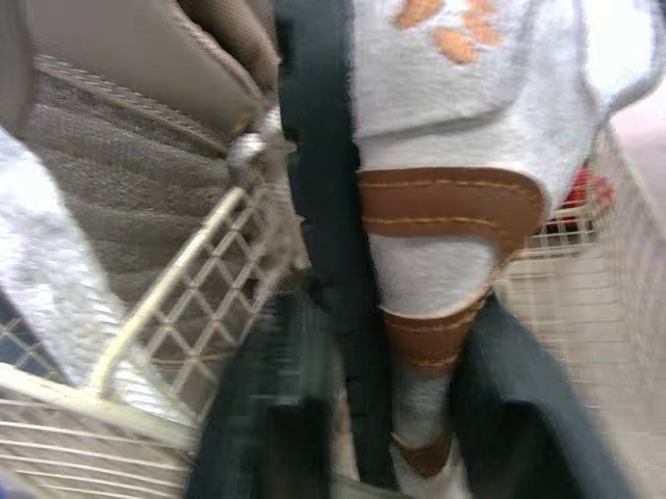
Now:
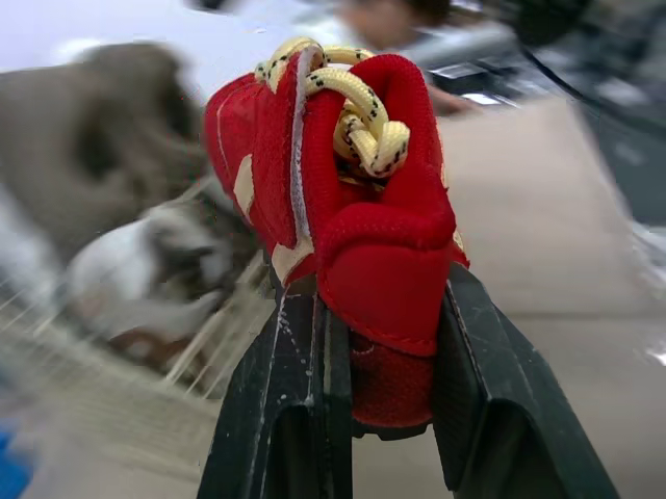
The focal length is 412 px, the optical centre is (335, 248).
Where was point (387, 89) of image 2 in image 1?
moved
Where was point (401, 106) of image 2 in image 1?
moved
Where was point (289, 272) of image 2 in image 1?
on the gripper
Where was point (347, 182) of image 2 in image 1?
moved
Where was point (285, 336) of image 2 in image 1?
on the gripper
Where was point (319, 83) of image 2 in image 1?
out of view
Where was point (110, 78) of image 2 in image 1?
out of view
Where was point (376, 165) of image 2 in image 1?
moved
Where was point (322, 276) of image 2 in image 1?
on the gripper
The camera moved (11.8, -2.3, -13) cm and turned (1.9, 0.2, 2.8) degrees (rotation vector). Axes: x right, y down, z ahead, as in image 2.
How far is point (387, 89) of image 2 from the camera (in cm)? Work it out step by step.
Same point in image 1: it moved, so can't triangulate
Estimated depth ≈ 8.0 cm
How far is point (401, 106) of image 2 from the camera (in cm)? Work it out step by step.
Same point in image 1: it moved, so can't triangulate
Estimated depth ≈ 7.7 cm
